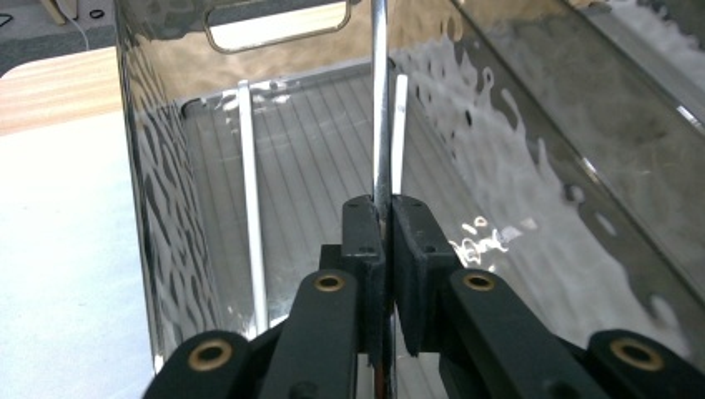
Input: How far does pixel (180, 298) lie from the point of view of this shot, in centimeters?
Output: I'd estimate 12.0 centimeters.
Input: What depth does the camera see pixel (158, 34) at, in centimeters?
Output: Pixel (158, 34) sits about 19.3 centimeters away.
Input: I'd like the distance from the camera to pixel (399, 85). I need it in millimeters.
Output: Around 239 millimeters.
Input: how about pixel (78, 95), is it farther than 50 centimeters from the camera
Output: Nope.
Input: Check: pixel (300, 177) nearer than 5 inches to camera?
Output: Nope.
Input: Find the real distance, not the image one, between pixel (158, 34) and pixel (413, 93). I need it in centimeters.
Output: I'd say 15.3 centimeters.
